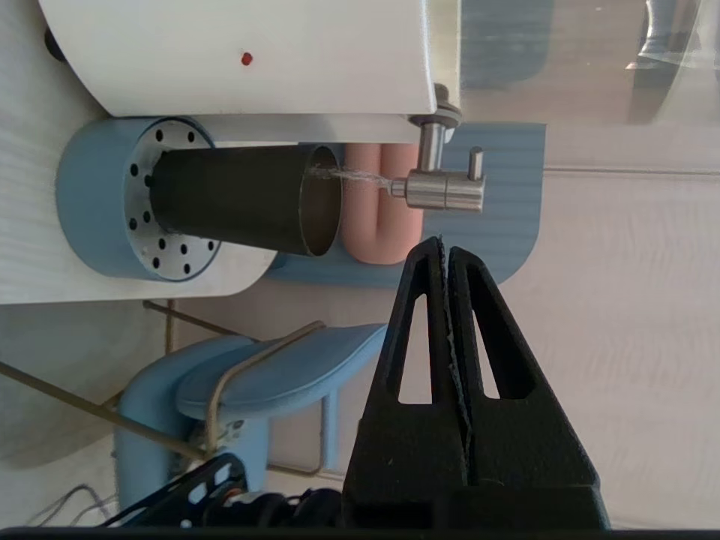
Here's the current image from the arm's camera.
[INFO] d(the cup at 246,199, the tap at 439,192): 0.127 m.
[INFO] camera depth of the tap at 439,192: 0.318 m.
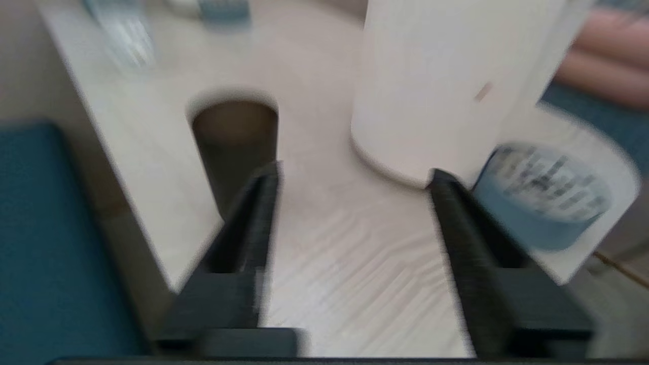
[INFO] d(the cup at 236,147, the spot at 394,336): 0.212 m.
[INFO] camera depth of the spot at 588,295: 1.268 m.
